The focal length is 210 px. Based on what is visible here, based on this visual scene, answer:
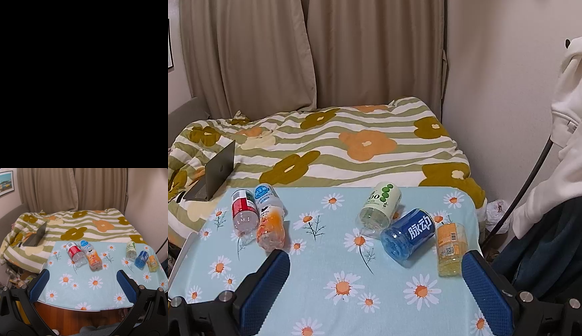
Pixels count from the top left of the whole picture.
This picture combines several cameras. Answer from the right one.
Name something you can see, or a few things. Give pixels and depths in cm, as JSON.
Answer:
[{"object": "daisy tablecloth", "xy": [339, 304], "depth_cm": 28.0}, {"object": "daisy-cloth bench", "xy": [339, 320], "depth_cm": 25.5}]

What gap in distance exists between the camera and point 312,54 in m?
1.306

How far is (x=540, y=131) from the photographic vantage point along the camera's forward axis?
20.61 inches

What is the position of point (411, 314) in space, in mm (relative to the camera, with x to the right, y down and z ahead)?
(60, 231, 262)

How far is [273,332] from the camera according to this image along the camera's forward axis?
224 mm

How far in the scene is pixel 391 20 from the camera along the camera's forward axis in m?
1.244

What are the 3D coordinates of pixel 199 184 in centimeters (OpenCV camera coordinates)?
(-99.0, 5.3, 84.0)

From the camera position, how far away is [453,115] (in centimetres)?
134.8

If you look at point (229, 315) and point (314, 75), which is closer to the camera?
point (229, 315)

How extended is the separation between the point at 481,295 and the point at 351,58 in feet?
5.268

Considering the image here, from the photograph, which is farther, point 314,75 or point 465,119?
point 314,75

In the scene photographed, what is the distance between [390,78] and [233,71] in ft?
4.395

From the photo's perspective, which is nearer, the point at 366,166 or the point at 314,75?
the point at 366,166

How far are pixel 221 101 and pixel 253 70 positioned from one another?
0.442 metres

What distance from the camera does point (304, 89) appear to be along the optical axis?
4.662 feet

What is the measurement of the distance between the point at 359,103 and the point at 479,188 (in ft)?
4.074

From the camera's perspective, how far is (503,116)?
0.755 meters

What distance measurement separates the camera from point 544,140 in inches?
19.95
